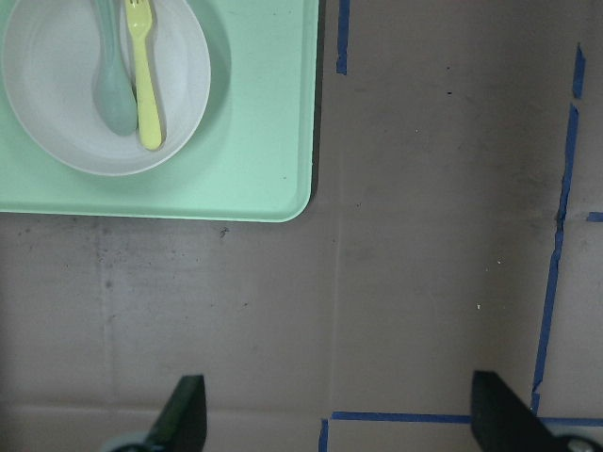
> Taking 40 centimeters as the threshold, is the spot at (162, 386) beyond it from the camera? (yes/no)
yes
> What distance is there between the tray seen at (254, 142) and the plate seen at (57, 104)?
20.0 centimeters
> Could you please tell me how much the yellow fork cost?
The photo can't show that.
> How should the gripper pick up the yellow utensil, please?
Grip it gently across the middle of its handle and lift it straight up, avoiding the utensil beside it.
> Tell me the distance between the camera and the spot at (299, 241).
46.3 centimeters
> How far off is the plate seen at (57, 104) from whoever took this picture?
43.6 centimeters
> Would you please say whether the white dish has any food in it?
No food is visible.
